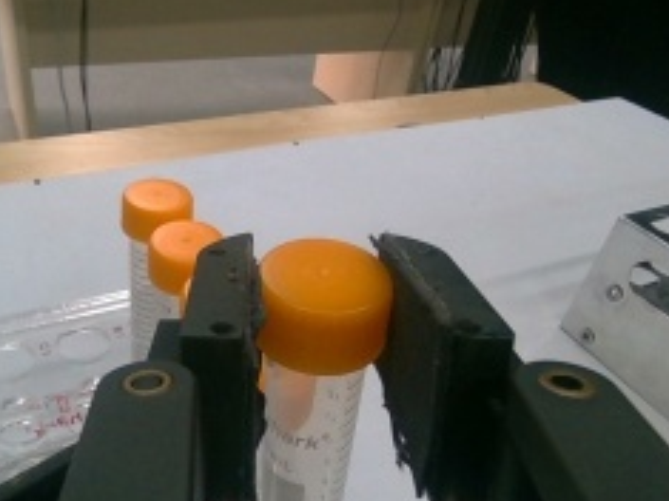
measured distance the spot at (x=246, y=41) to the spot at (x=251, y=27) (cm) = 4
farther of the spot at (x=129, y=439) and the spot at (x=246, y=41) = spot at (x=246, y=41)
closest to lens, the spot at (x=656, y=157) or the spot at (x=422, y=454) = spot at (x=422, y=454)
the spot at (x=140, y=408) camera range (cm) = 6
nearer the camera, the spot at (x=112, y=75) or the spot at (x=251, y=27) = spot at (x=251, y=27)
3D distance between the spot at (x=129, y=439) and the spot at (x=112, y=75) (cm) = 245
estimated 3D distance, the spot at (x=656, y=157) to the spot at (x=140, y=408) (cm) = 61
